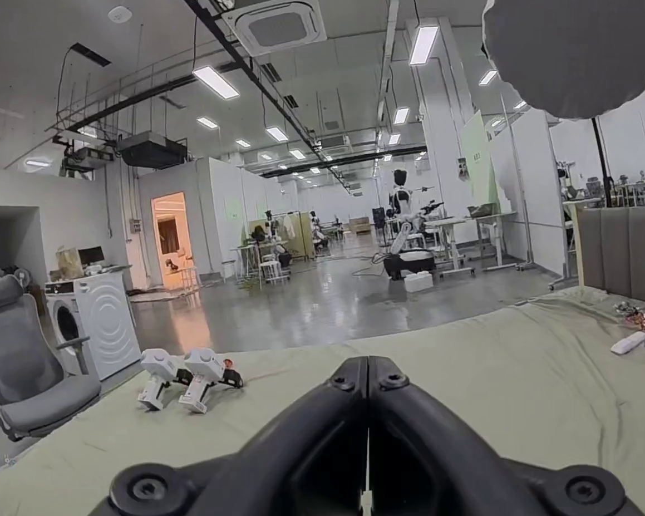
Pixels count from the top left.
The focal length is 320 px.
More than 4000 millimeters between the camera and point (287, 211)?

yes

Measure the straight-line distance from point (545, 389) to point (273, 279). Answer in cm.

roughly 568.1 centimeters

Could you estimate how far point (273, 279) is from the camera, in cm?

roughly 607.9 centimeters

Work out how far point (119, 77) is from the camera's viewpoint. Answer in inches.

roughly 221.1 inches

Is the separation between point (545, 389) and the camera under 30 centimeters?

no

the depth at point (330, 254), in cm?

roughly 757.4 centimeters

